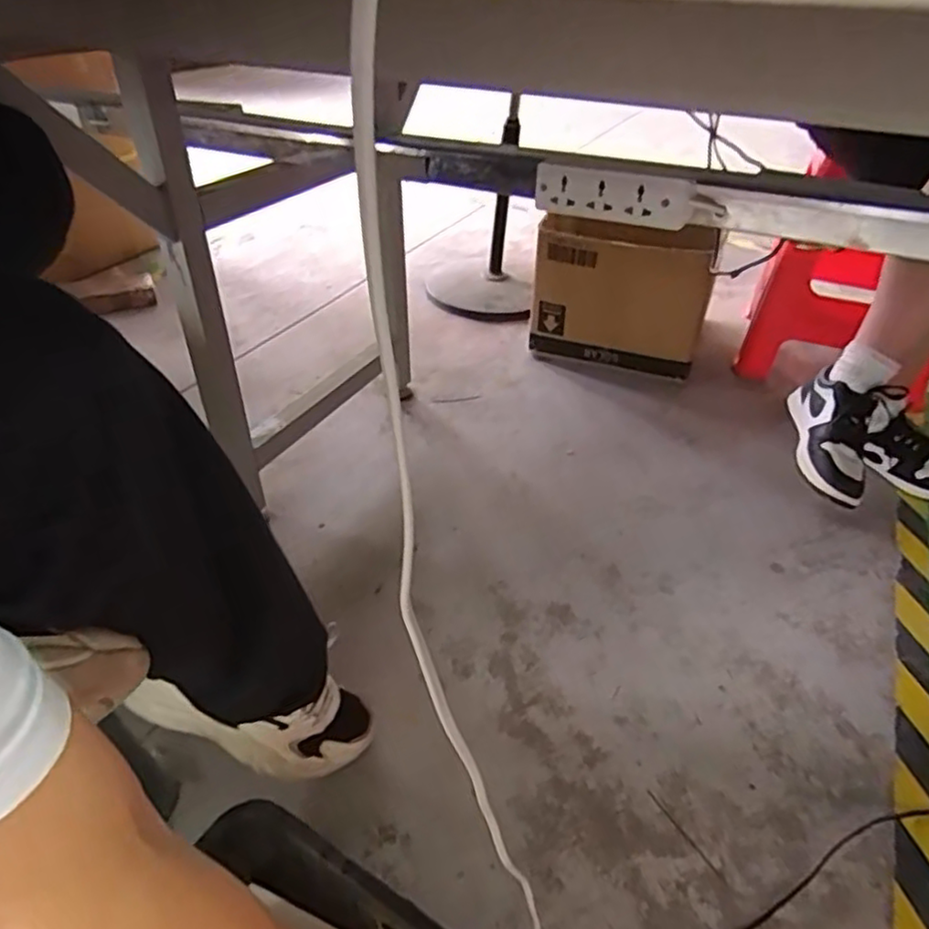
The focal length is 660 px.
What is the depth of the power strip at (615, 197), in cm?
71.9
